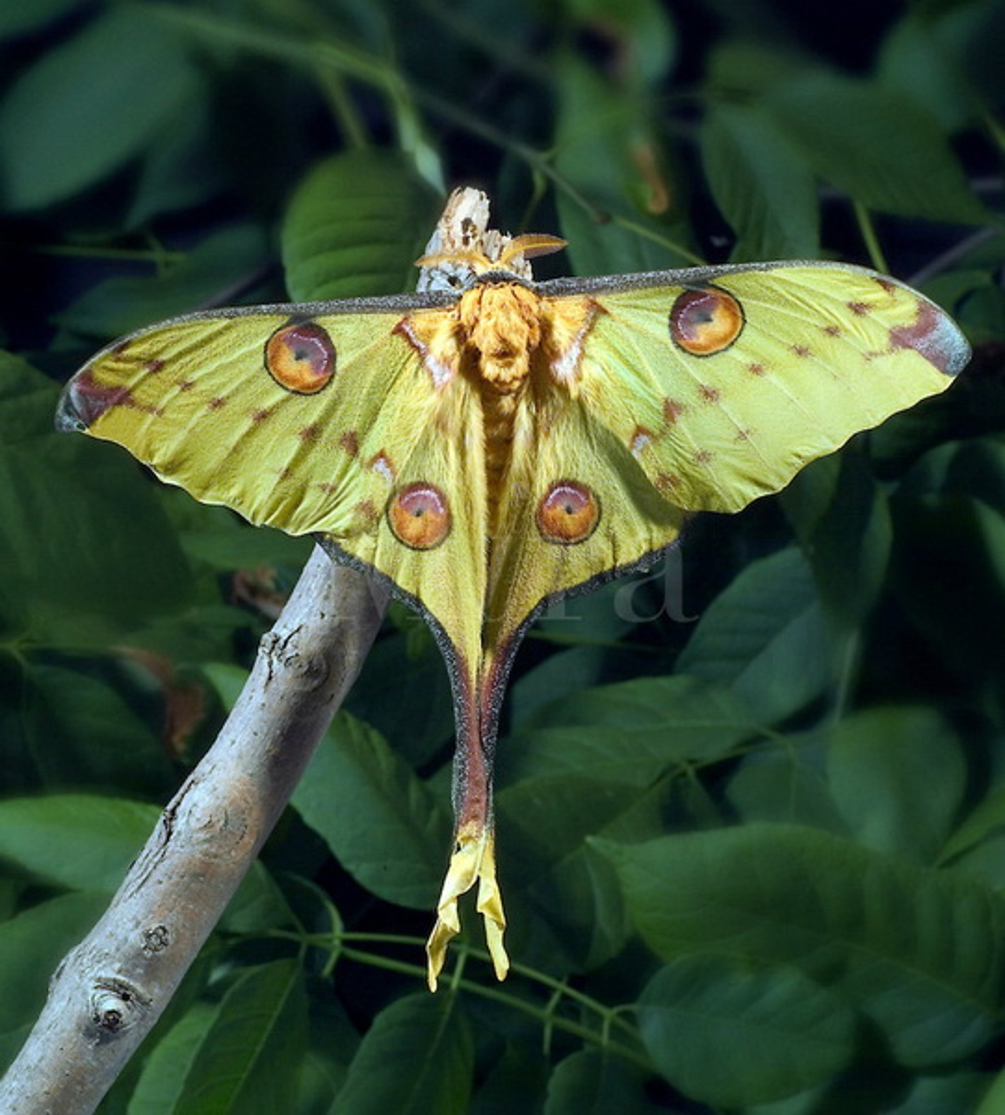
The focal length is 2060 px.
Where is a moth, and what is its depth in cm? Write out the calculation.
Position in the image: (511, 437)
Edges: (58, 422), (965, 363)
Span in the image = √((965 - 58)² + (422 - 363)²) = 909 px
Physical span ≈ 18.0 cm
Distance from the camera = focal length × physical span / span in the image = 2060 × 18.0 / 909 = 40.8 cm
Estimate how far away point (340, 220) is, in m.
0.49
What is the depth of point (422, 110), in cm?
51.9
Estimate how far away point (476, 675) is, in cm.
42.0
